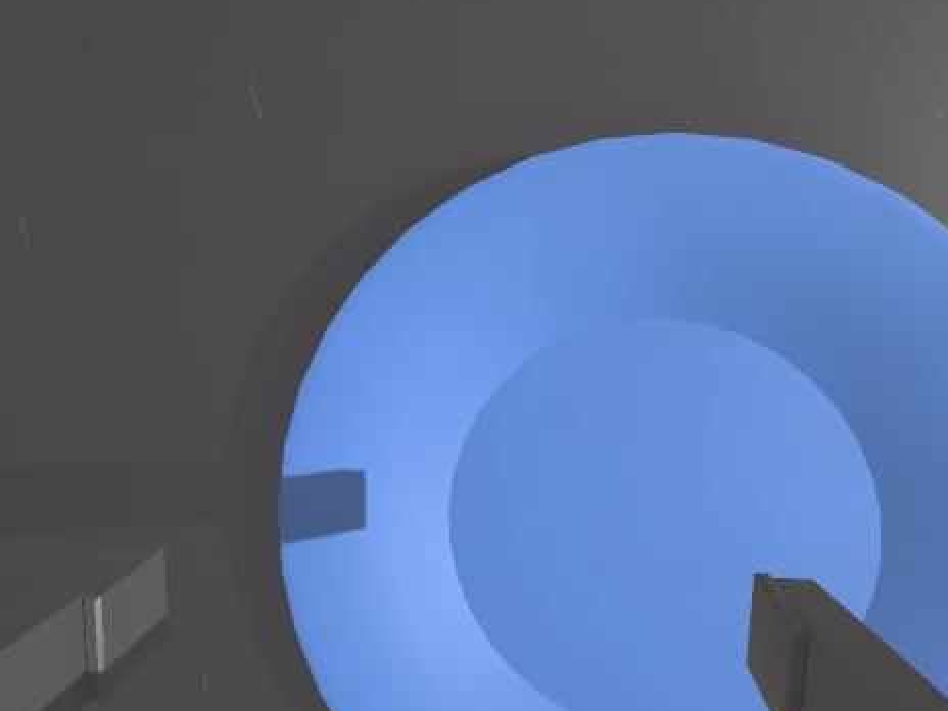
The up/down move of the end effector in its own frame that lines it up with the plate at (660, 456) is 2 mm up.
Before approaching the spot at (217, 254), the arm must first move 76 mm to the left and 50 mm up.
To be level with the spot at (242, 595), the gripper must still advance 100 mm.
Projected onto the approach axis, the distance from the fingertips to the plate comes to 76 mm.
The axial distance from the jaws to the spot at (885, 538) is 64 mm.
